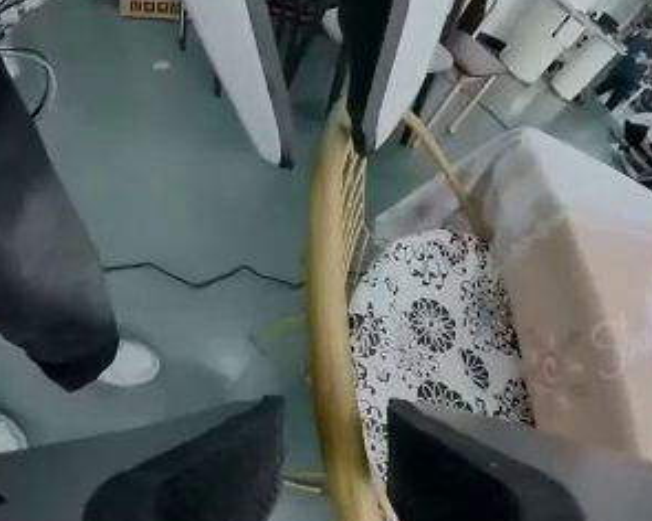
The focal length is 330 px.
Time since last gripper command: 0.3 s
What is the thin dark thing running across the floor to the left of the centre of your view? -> A cable
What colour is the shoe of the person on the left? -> White
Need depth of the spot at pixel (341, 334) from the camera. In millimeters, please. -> 117 millimeters
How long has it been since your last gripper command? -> It has been 0.3 s since my last gripper command.
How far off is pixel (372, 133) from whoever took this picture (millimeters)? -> 138 millimeters
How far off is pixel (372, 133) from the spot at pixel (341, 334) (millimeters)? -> 85 millimeters
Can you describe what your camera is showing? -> Your gripper is over a chair with a patterned black and white seat, beside a cloth-covered table, with a person standing on the left and more furniture in the background.
